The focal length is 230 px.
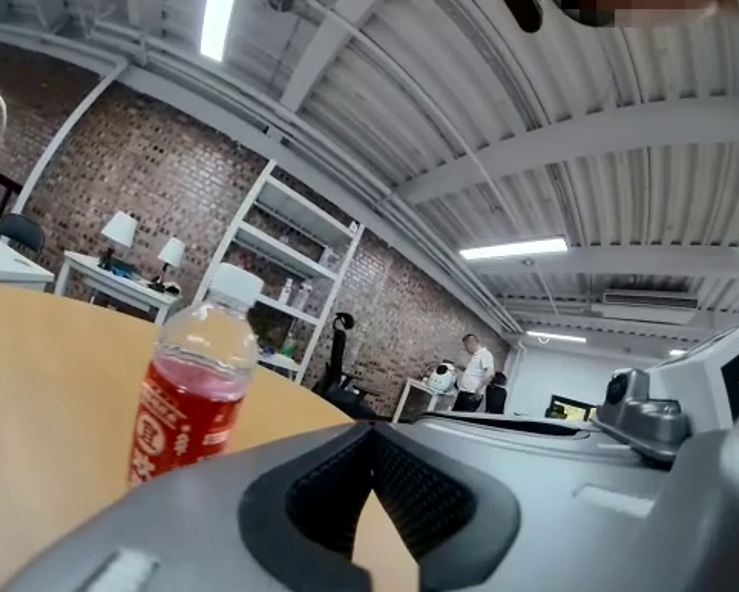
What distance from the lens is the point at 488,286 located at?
443.7 cm

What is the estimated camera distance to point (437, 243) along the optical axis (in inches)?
119.22

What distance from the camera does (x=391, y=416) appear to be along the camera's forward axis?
3.284 meters

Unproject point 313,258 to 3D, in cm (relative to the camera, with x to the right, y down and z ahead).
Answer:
(-62.2, -42.2, 253.5)

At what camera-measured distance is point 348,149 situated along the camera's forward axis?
253.7 centimetres

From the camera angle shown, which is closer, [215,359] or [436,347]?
[215,359]

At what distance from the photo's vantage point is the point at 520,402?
448.2cm

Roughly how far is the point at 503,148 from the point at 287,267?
231.5 cm

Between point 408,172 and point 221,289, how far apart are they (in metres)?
2.915

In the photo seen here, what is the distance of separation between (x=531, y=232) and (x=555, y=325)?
3146mm

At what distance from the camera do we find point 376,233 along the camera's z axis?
301.9 cm

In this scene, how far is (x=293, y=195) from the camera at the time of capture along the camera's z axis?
1.751 m

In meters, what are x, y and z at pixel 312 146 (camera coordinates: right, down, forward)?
(-0.571, -1.511, 2.089)

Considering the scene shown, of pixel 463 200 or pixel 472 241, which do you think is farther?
pixel 472 241

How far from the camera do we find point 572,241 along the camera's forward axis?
2352mm

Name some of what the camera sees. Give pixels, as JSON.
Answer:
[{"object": "bottle", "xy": [193, 385]}]

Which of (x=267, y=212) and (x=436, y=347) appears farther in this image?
(x=436, y=347)

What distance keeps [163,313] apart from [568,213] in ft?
12.254
